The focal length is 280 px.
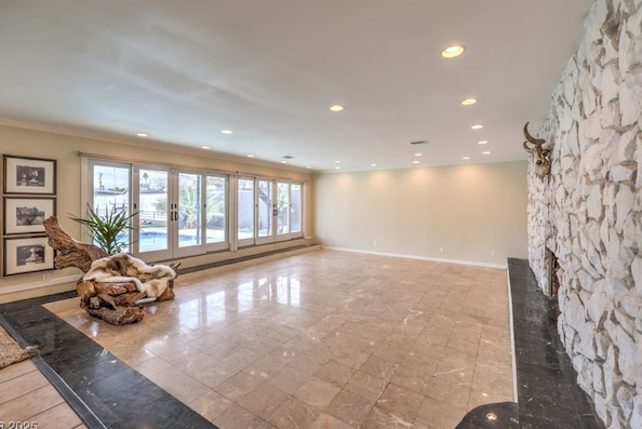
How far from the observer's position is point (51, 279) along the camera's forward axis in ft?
14.1

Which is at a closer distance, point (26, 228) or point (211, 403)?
point (211, 403)

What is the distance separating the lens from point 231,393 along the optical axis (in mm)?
2321

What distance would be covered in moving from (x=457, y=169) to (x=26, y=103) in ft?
25.6

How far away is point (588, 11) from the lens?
5.23 ft

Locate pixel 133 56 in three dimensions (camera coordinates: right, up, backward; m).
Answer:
(-1.40, 1.18, -2.10)

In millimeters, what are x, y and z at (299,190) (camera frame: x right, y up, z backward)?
(-703, 801, -9457)

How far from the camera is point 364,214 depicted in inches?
340

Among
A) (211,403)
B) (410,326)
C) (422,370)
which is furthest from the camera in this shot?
(410,326)

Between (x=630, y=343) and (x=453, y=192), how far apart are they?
6417 millimetres

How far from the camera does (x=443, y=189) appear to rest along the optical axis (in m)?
7.33

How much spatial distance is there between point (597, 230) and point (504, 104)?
6.73ft

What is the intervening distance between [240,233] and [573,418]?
683 centimetres

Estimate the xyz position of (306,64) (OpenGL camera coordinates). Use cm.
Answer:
(-11, 118, -220)

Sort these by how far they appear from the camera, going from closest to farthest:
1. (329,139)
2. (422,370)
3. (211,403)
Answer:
(211,403) < (422,370) < (329,139)

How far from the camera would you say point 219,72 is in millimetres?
2372

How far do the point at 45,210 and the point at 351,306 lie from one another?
4.71 metres

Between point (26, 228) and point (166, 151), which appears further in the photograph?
point (166, 151)

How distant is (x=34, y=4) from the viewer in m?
1.56

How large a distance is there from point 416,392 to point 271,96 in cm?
300

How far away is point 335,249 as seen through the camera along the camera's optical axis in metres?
9.30

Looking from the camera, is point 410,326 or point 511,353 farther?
point 410,326

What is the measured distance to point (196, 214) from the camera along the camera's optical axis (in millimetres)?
6402
